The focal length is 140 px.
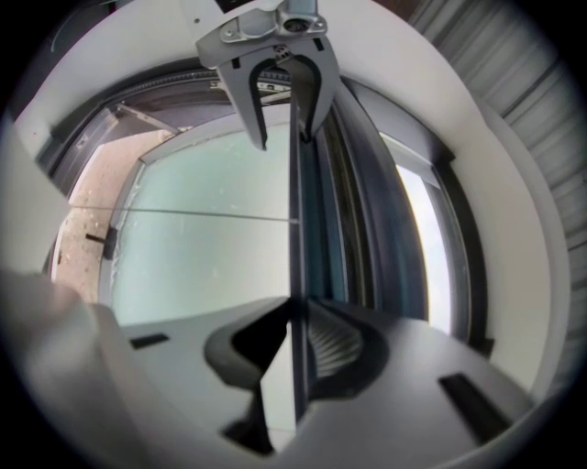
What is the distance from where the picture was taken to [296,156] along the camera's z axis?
14.3cm

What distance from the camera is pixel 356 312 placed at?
6.9 cm

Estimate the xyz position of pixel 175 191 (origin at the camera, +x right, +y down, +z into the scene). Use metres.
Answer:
(-0.344, -0.110, 0.312)

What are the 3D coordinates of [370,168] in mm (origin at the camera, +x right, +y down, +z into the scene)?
(81, -69, 135)

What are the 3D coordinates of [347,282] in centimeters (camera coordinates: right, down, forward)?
(4.5, 4.7, 11.5)

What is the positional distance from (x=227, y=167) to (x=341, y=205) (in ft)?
1.030

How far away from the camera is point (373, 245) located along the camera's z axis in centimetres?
11.7

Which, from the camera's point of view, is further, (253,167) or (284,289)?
(253,167)

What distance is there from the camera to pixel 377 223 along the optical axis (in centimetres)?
12.1

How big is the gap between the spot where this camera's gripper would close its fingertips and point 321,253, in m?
0.046

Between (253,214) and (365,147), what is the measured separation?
0.215 metres

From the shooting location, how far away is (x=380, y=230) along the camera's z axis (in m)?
0.119

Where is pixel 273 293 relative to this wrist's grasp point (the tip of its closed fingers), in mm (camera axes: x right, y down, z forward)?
(-29, 48, 102)

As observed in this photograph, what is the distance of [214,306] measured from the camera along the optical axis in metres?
0.212

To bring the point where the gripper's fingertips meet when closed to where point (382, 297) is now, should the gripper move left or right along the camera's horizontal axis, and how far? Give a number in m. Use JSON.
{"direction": "right", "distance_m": 0.085}

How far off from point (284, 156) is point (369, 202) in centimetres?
24.7

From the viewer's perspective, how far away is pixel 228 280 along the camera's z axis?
22.4 cm

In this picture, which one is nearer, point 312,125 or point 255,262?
point 312,125

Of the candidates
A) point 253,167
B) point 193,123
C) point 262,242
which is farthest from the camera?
point 193,123

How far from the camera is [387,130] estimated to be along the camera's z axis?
0.395 metres

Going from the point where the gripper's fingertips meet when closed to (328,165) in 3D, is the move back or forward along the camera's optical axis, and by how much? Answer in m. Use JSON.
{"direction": "forward", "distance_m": 0.034}

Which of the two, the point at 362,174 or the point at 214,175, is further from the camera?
the point at 214,175

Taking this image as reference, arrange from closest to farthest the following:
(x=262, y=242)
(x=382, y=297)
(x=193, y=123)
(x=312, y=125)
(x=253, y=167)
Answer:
1. (x=382, y=297)
2. (x=312, y=125)
3. (x=262, y=242)
4. (x=253, y=167)
5. (x=193, y=123)

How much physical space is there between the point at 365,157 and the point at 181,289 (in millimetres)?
393

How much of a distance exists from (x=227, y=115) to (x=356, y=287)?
51.7cm

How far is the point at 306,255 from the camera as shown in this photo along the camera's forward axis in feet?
0.396

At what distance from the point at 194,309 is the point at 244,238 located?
6.93 inches
